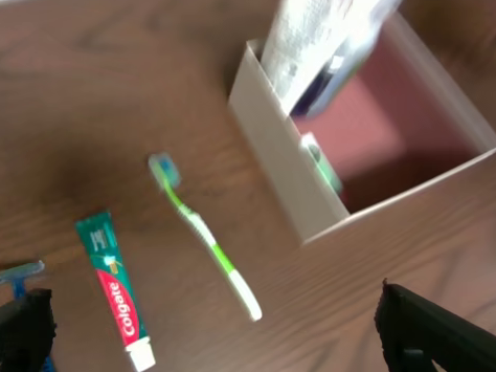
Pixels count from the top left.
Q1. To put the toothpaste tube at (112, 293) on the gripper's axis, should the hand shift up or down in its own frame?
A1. Shift down.

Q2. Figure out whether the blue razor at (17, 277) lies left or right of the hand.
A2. My answer: left.

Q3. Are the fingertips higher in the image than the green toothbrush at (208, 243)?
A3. No.

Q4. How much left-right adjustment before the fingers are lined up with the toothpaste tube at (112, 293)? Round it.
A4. About 8cm left, I think.

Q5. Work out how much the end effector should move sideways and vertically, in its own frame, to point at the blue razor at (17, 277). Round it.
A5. Move 17cm left and 14cm down.

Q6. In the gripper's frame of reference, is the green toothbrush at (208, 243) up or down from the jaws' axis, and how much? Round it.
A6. The gripper should go 13cm down.

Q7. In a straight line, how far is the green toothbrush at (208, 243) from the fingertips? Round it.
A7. 25cm from the fingertips.

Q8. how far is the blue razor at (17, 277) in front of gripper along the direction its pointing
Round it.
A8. 17cm more.

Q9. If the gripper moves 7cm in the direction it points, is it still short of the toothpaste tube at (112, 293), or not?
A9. Yes.

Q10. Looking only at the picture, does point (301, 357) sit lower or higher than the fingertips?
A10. Point (301, 357) is lower in the picture.

